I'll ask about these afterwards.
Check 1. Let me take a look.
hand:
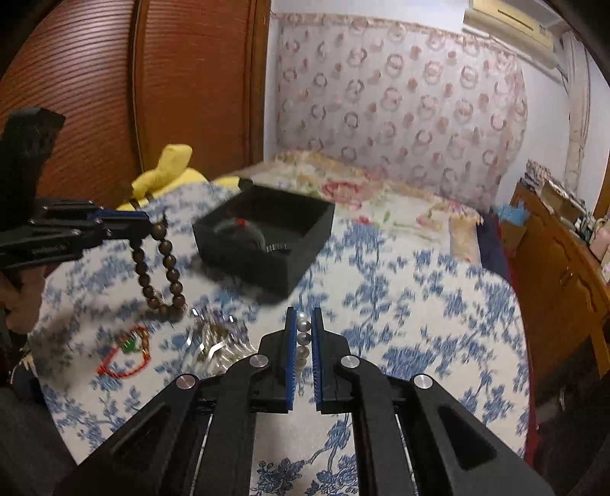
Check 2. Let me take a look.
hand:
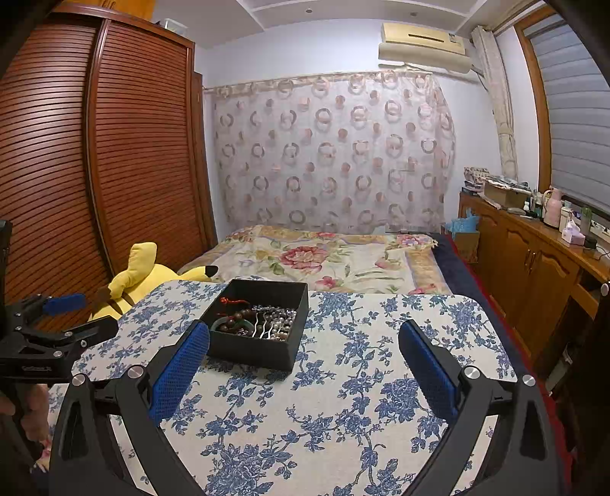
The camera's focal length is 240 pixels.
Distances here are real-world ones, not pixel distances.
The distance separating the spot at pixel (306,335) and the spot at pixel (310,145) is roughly 78 inches.
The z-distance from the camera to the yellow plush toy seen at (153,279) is 26 inches.
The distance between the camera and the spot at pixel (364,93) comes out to 66 inches.
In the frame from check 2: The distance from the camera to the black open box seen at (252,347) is 10 inches.
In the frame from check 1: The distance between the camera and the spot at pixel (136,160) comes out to 29 inches.
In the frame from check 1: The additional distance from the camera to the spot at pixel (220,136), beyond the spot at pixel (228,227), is 31 inches.
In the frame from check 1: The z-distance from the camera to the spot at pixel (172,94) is 28 inches.
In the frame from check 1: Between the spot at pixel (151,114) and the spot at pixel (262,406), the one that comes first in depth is the spot at pixel (262,406).
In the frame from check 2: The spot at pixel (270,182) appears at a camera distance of 85 inches.
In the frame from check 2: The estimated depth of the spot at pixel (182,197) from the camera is 47 inches.
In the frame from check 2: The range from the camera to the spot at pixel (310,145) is 77 inches.
